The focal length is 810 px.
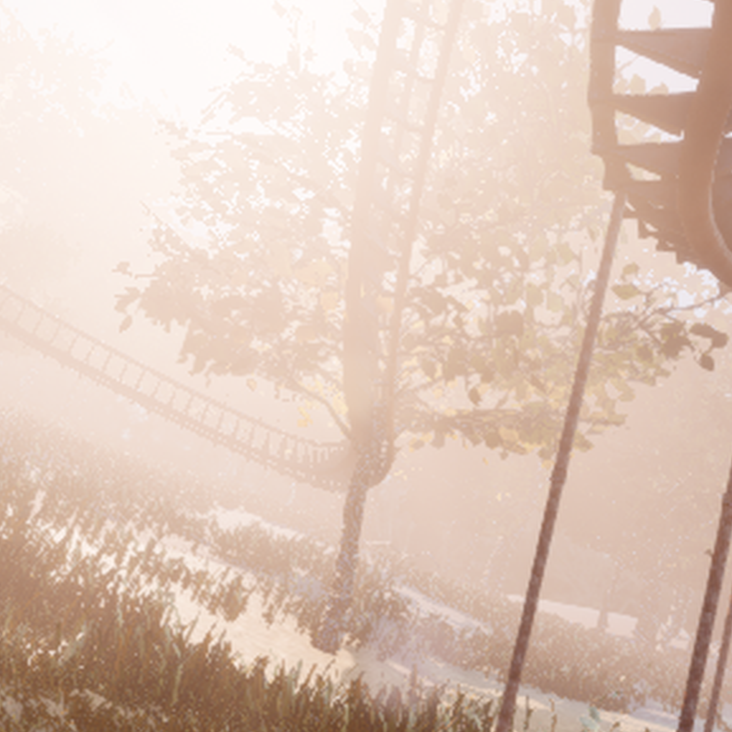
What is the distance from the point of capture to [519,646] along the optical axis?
9.84 metres

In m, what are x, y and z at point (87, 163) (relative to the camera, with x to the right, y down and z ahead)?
(-24.78, -17.15, 76.98)

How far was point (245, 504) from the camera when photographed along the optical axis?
54418mm

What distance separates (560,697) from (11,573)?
20906mm

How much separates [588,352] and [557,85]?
12969 mm

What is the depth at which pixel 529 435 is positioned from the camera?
2617 cm

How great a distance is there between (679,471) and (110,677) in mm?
54254

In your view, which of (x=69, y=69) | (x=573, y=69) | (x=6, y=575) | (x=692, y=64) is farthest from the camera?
(x=69, y=69)

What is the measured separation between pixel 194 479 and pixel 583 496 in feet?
95.8

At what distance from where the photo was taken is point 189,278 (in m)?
24.8

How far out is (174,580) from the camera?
23.6 m

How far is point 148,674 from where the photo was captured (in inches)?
507

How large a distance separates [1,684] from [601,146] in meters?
9.77

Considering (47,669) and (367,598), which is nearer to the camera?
(47,669)

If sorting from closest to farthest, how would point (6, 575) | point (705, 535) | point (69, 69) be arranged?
point (6, 575), point (705, 535), point (69, 69)

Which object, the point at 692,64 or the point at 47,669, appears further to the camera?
the point at 47,669

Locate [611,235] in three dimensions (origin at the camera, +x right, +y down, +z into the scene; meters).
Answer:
(3.26, -1.63, 11.24)

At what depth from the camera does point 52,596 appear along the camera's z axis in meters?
16.7

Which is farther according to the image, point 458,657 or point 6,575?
point 458,657

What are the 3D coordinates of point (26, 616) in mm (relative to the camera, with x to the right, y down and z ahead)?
(-6528, 4873, 15084)

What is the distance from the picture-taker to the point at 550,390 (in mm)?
28220

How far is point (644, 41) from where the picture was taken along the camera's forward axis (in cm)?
794

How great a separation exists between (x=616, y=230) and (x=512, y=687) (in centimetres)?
616
